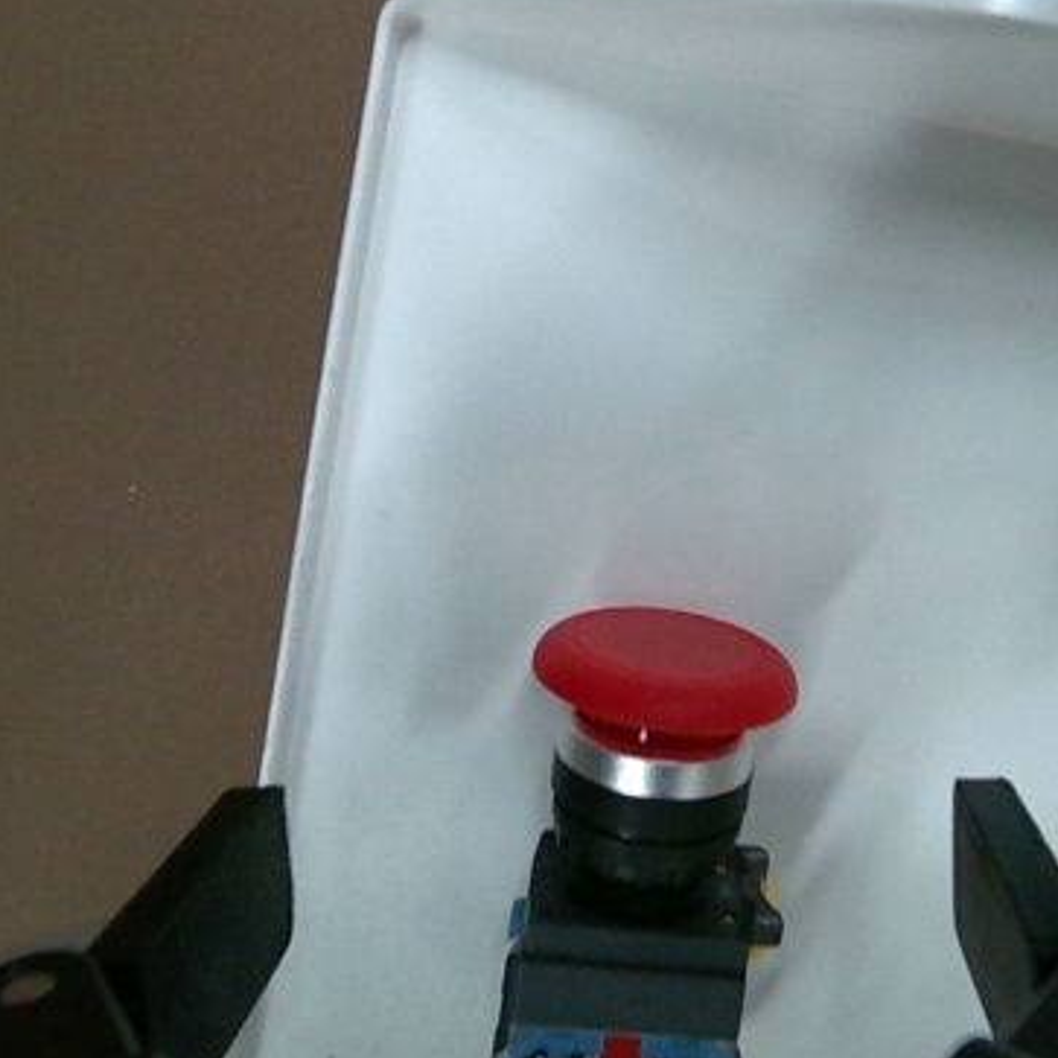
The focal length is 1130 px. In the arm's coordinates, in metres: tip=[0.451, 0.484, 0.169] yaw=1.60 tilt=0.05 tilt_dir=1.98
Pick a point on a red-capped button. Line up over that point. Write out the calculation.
Red-capped button: at (660, 671)
Spot straight below the gripper: (620, 802)
Gap right in the image ~ 0.006 m
Gap up in the image ~ 0.022 m
Image right, in the arm's axes = (cos(yaw), sin(yaw)) = (cos(1.60), sin(1.60)) = (-0.029, 1.000)
Image up, in the arm's axes = (-sin(yaw), cos(yaw)) = (-1.000, -0.029)
Move = gap right * image right + gap up * image up = 0.006 * (-0.029, 1.000) + 0.022 * (-1.000, -0.029) = (-0.022, 0.005) m
New position = tip + move = (0.451, 0.484) + (-0.022, 0.005) = (0.429, 0.489) m
Distance to move = sqrt((-0.022)**2 + 0.005**2) = 0.023 m
Lined up to begin with (within 0.02 m)? 0.023 >= 0.02, so no
